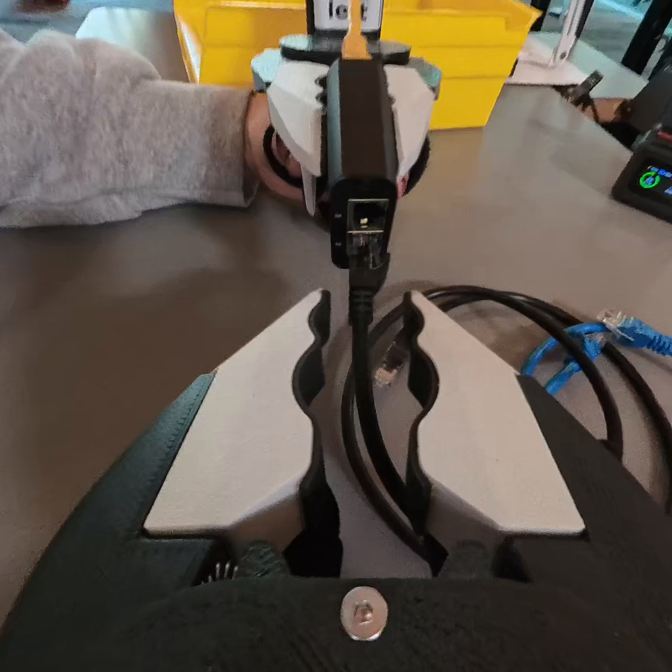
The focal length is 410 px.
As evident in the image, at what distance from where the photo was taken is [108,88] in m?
0.258

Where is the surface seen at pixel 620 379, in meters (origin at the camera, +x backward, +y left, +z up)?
(-0.221, -0.164, -0.025)

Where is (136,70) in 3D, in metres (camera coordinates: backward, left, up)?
(-0.265, 0.124, 0.167)

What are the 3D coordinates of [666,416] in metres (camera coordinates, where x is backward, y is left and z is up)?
(-0.207, -0.180, -0.043)

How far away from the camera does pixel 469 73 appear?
364 millimetres

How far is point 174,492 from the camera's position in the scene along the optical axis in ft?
0.235

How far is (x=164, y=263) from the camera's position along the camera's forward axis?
26.6cm

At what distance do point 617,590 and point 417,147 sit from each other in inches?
5.39

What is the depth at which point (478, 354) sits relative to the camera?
99 millimetres

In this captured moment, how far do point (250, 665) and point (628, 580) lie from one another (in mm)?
51

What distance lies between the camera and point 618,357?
22.4 centimetres

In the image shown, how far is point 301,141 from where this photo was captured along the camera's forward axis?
146 mm

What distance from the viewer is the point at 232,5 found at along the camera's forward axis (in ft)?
0.908

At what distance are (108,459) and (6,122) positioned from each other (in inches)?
8.05

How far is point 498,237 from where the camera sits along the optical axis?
0.989 feet
